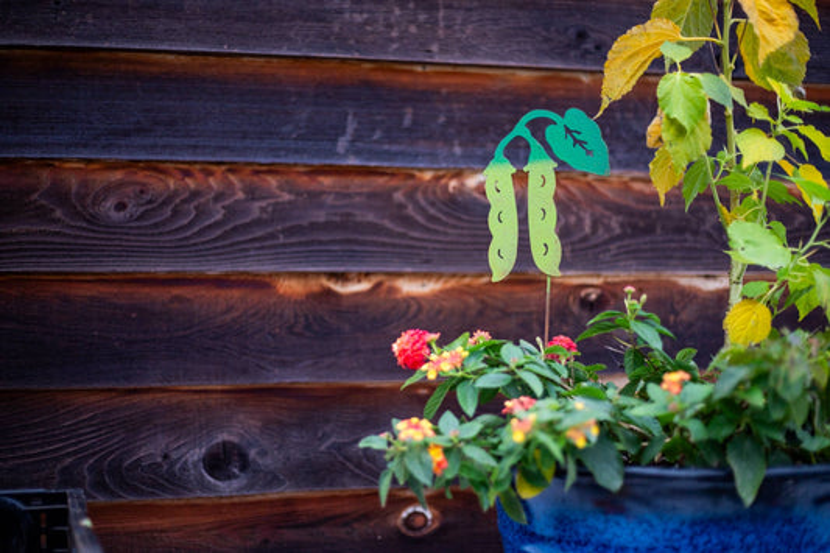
### Which one is more distant from the lens: the dark green leaf seen at (746, 466) or the yellowing leaf seen at (634, 56)? Answer in JSON.
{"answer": "yellowing leaf"}

### Does the pea pod shape seen at (502, 217) stretch wider than 0.01 m? Answer in JSON.
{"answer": true}

